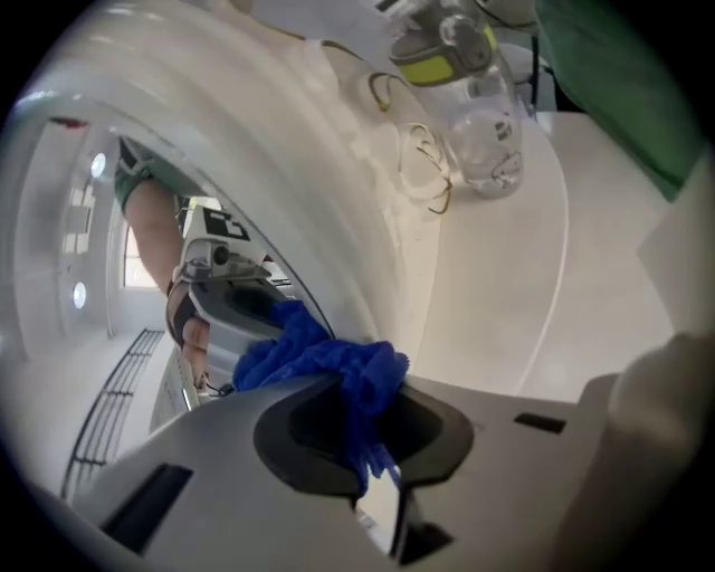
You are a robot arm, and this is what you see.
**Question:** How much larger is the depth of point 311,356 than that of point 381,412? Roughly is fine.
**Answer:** About 20 mm.

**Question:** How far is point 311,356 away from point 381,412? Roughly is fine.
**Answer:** About 52 mm.

